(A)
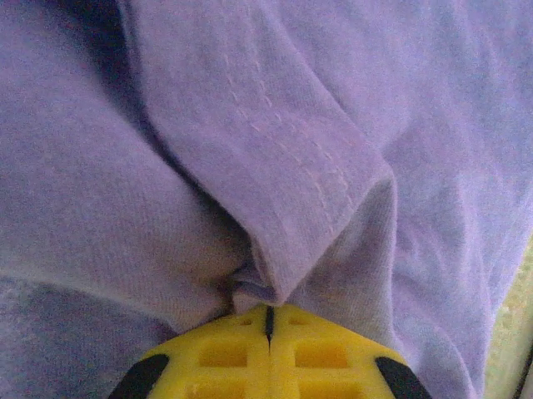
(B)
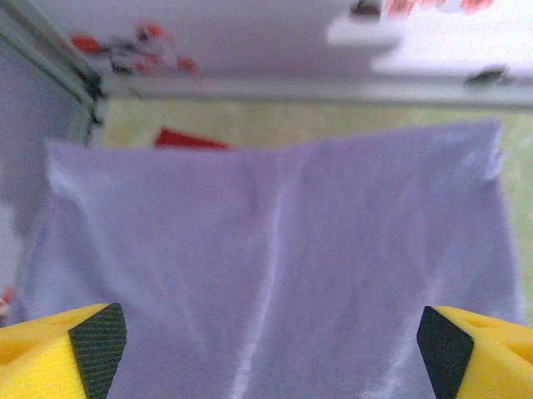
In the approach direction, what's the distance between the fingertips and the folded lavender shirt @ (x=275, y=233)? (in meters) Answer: roughly 0.095 m
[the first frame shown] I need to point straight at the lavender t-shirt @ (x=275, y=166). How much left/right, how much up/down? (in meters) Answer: right 0.001 m and up 0.043 m
